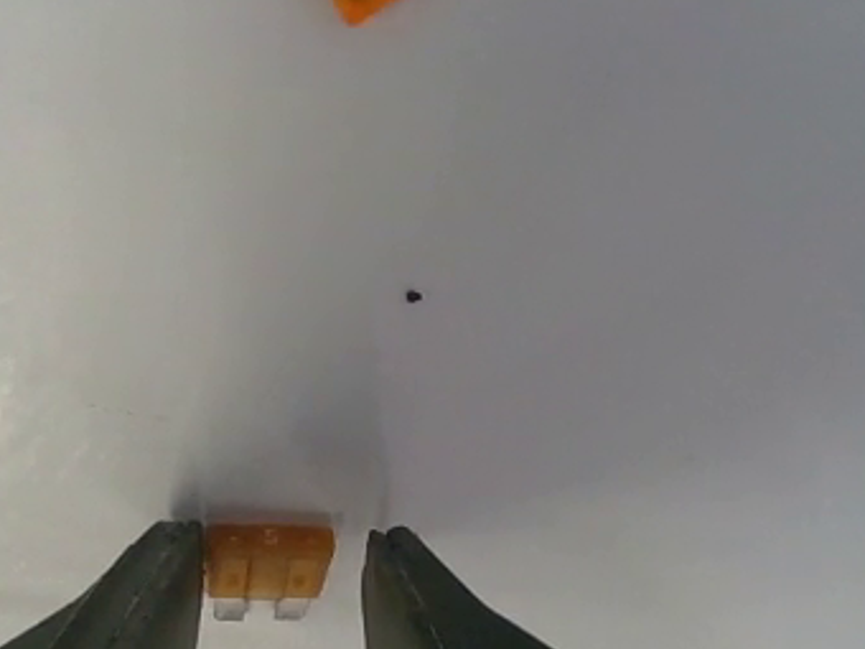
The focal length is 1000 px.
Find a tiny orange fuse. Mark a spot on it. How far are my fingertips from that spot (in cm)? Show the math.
Where the fingertips would meet: at (261, 542), depth ≈ 14.9 cm
Tiny orange fuse: at (273, 566), depth ≈ 14.8 cm
Ahead = object depth - fingertip depth = 14.8 - 14.9 = -0.1 cm
Right of the fingertips ≈ 0.2 cm
Down from the fingertips ≈ 0.4 cm
Distance = √(ahead² + right² + down²) = √((-0.1)² + 0.2² + 0.4²) = 0.5 cm
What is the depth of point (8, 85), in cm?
11.1
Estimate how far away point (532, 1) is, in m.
0.113
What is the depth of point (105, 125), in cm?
11.5
